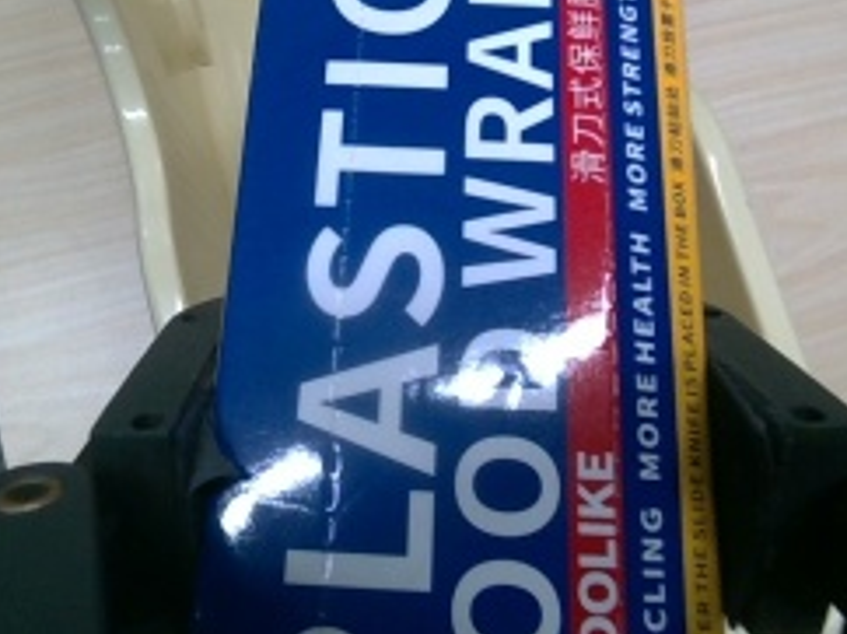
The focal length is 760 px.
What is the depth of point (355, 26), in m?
0.091
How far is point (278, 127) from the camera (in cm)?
8.7
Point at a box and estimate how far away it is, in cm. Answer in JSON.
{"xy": [460, 558], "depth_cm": 7.3}
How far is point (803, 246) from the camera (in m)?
0.378
